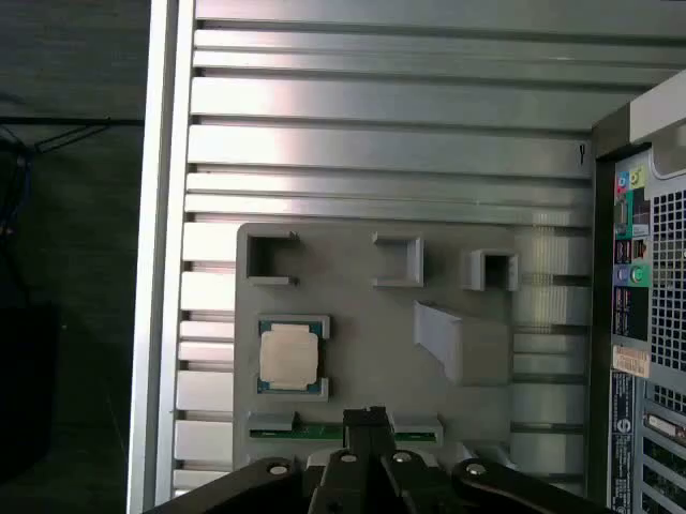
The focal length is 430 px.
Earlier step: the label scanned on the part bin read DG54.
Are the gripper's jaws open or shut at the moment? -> The gripper looks closed.
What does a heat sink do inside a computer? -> Draws heat away from components
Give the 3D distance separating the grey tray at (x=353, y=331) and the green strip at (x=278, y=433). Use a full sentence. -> The segment joining the grey tray at (x=353, y=331) and the green strip at (x=278, y=433) has a length of 9.3 centimeters.
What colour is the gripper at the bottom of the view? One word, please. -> Black
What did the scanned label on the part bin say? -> The label read DG54.
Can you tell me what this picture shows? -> A robot gripper is above a grey tray holding a processor and a green circuit strip, on a slatted metal surface with a computer case at the right.
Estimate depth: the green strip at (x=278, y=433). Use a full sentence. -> The distance between the camera and the green strip at (x=278, y=433) comes out to 30.9 centimeters.
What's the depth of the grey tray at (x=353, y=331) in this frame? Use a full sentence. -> The distance from the camera to the grey tray at (x=353, y=331) is 33.4 centimeters.
